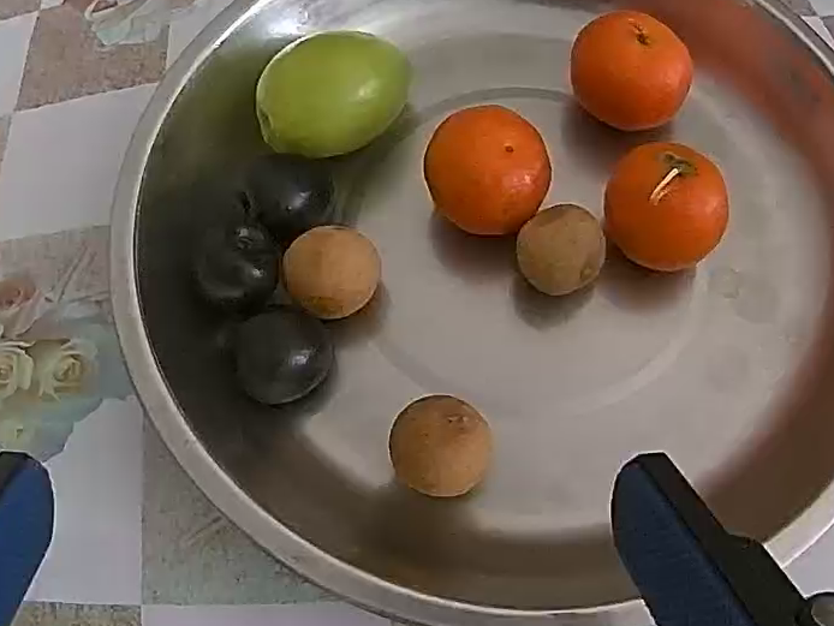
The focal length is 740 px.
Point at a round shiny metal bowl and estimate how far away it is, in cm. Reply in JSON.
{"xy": [761, 367], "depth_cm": 18.5}
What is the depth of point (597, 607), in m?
0.136
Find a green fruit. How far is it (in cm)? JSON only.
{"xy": [327, 90], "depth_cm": 21.8}
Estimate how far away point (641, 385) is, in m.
0.191
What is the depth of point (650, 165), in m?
0.188
